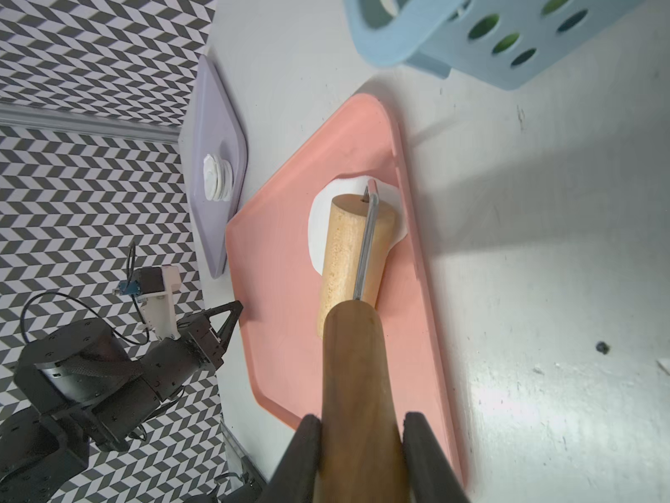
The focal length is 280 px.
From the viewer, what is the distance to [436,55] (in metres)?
0.08

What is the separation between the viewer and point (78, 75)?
54.1cm

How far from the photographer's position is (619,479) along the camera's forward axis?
0.11m

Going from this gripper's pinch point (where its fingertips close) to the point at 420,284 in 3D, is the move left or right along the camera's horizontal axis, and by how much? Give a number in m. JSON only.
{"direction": "right", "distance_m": 0.050}

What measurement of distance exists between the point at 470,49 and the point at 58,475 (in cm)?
44.3

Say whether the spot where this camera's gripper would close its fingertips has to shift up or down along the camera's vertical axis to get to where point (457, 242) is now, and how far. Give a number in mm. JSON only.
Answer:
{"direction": "up", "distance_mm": 59}

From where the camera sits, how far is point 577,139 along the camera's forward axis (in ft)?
0.37

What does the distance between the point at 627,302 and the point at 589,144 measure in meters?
0.06

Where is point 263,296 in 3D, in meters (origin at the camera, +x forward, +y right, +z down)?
(0.381, -0.096, 0.058)

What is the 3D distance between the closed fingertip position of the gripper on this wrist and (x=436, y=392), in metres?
0.10

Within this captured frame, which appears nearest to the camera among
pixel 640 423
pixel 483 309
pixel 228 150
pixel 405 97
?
pixel 640 423

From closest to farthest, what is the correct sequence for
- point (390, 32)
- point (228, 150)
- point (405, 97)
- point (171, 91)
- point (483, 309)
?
point (390, 32), point (483, 309), point (405, 97), point (228, 150), point (171, 91)

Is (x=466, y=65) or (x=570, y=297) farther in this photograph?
(x=570, y=297)

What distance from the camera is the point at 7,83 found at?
538mm

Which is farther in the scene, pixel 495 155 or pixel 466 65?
pixel 495 155

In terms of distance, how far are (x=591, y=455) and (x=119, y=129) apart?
924mm

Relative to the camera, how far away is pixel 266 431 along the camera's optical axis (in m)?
0.45

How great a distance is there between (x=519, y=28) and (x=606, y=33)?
51mm

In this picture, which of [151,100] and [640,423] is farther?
[151,100]

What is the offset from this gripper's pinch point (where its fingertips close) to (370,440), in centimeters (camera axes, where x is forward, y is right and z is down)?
(-2.6, 0.6, -1.0)

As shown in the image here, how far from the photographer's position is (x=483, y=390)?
152mm

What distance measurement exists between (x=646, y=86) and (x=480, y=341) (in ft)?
0.39

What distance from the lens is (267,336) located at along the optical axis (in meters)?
0.39

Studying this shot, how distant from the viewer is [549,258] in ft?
0.40

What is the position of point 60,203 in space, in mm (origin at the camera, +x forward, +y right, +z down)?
(641, -607, -98)

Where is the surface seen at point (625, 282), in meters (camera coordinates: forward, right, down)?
(0.105, 0.112, 0.011)

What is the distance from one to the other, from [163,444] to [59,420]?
533 millimetres
